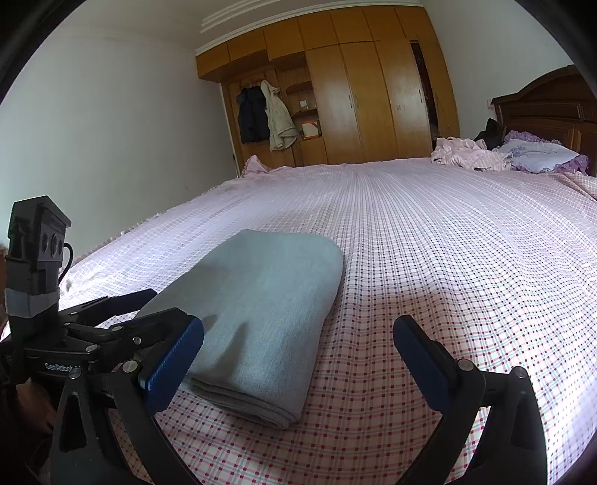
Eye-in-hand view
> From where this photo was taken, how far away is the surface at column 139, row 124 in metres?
Roughly 1.481 m
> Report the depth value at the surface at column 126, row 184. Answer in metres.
Roughly 1.455 m
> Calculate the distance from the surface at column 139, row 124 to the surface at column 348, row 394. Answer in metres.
Roughly 2.363 m
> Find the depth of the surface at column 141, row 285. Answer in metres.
Roughly 0.258 m
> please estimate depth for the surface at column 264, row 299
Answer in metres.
Roughly 0.157 m
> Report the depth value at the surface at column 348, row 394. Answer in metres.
Roughly 0.098 m
